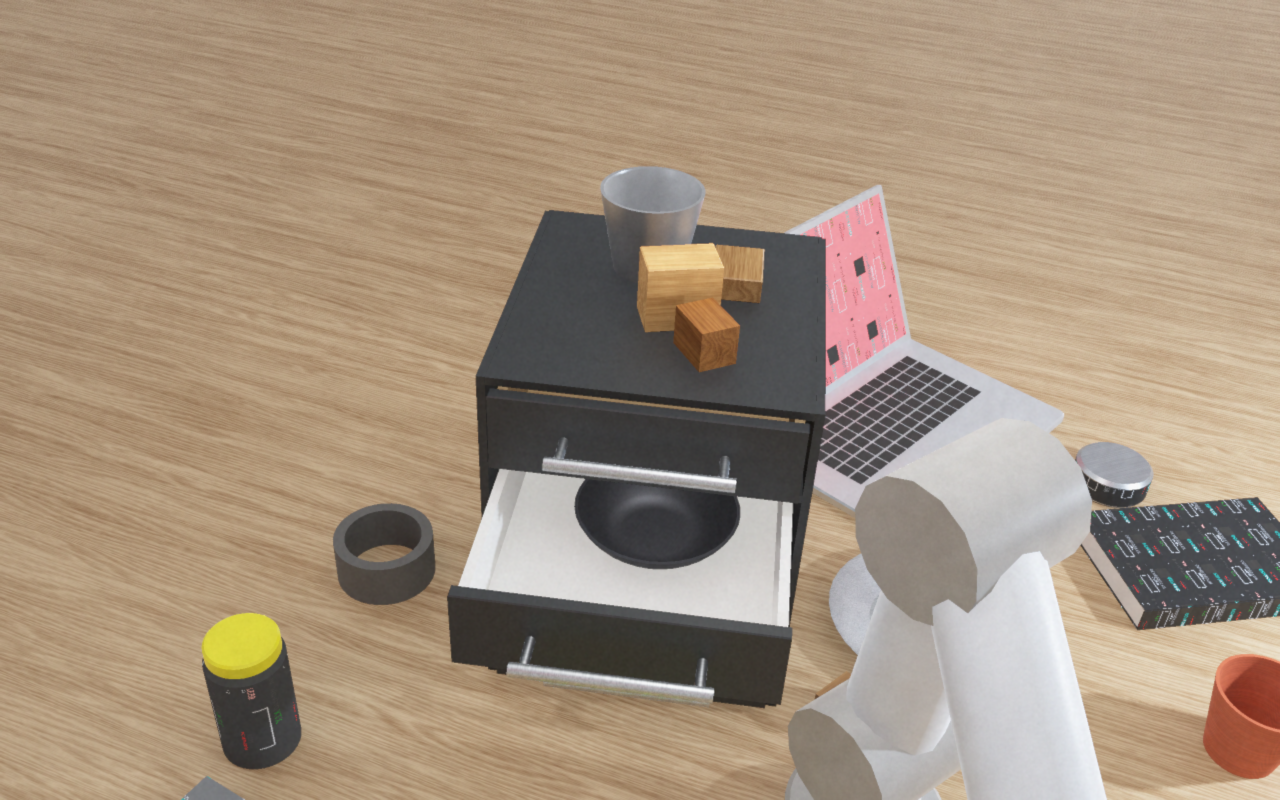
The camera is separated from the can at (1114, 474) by 4.4ft.
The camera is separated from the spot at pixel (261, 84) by 7.4ft.
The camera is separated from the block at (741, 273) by 3.4ft.
